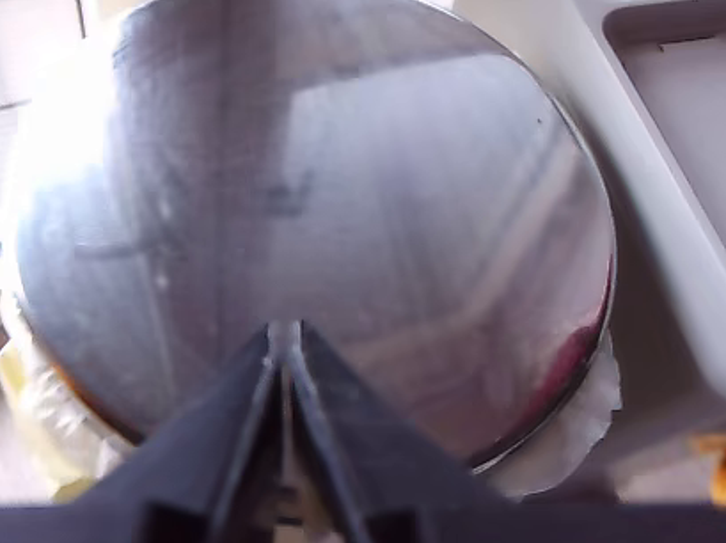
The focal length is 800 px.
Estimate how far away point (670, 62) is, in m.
0.445
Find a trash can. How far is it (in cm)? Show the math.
Pixel: (300, 219)
Endpoints: (5, 223), (614, 235)
Span in pixels = √((614 - 5)² + (235 - 223)²) = 609 px
True span ≈ 28.6 cm
Depth = focal length · true span / span in pixels = 800 · 28.6 / 609 = 37.6 cm
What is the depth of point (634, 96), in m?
0.407
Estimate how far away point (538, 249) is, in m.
0.378
